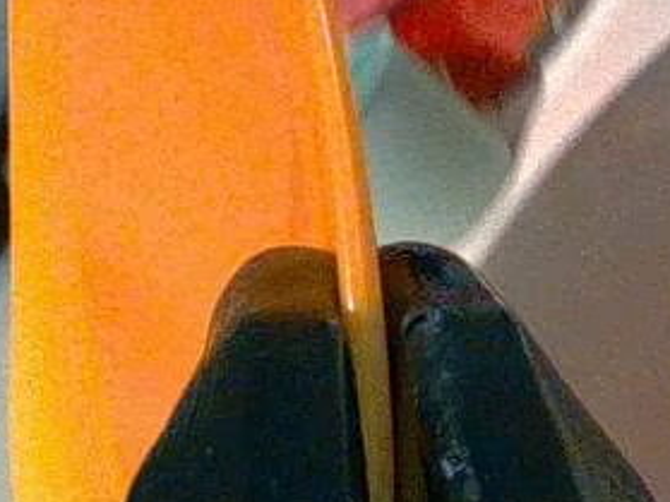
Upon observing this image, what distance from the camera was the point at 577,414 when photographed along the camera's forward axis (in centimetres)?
7.3

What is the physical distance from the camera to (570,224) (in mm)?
349

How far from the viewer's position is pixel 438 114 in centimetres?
41.3

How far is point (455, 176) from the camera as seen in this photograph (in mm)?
399

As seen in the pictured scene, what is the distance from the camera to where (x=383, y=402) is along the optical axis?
7.4cm

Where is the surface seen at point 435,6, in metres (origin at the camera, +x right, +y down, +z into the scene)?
(0.046, -0.112, 0.446)

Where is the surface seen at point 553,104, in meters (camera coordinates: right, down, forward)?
(0.094, -0.064, 0.426)

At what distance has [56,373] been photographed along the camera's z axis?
24.7cm

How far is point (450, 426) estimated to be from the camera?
6.8cm

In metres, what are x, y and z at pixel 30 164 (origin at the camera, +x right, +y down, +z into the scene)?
(-0.079, -0.022, 0.248)

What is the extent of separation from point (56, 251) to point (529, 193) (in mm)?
211

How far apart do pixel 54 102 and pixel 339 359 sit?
17.8 cm

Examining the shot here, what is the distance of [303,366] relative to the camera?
0.227 feet

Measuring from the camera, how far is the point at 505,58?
464 mm
